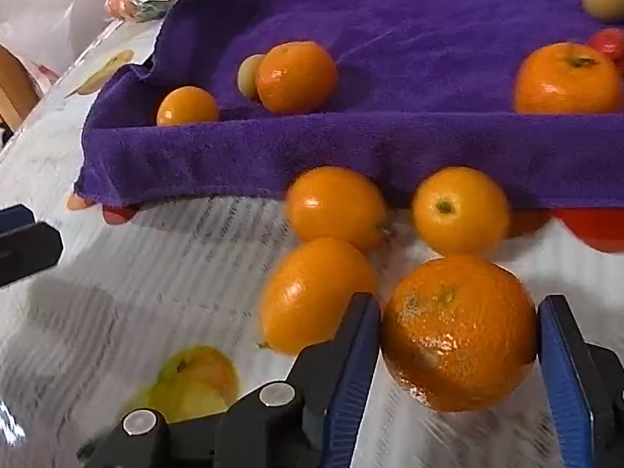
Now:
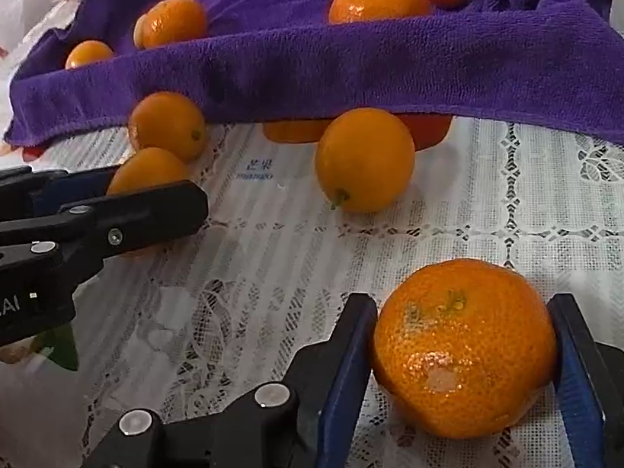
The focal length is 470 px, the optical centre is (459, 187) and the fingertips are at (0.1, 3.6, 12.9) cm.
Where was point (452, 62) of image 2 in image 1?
out of view
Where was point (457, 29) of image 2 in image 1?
out of view
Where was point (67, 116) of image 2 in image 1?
[167, 178]
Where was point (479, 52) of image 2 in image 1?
out of view
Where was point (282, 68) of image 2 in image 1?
[480, 155]
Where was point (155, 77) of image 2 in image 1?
[306, 151]
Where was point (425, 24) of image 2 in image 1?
out of view
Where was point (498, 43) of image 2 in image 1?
out of view
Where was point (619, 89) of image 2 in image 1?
out of view
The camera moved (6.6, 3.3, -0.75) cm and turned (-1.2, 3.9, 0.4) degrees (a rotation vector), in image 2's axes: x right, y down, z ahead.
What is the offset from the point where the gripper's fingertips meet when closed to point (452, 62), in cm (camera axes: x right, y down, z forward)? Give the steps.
Same point in image 1: out of view, so can't triangulate
Depth by eye ≈ 16.5 cm
Right of the camera = (x − centre x) × depth ÷ focal length = (452 − 459) × 16.5 ÷ 470 = -0.2 cm
Down from the camera = (y − centre y) × depth ÷ focal length = (62 − 187) × 16.5 ÷ 470 = -4.4 cm
From the fingertips = (right, down, depth) − fingertips = (-0.2, -4.4, 16.5) − (0.1, 3.6, 12.9) = (-0.3, -8.0, 3.6) cm
If I closed now, would that point be between the fingertips? no
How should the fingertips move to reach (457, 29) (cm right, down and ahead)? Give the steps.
Same point in image 1: out of view, so can't triangulate
Depth by eye ≈ 15.7 cm
Right of the camera ≈ -0.1 cm
Down from the camera ≈ -5.5 cm
From the fingertips = (right, down, depth) − fingertips = (-0.1, -5.5, 15.7) − (0.1, 3.6, 12.9) = (-0.2, -9.1, 2.8) cm
If I closed now, would that point be between the fingertips? no
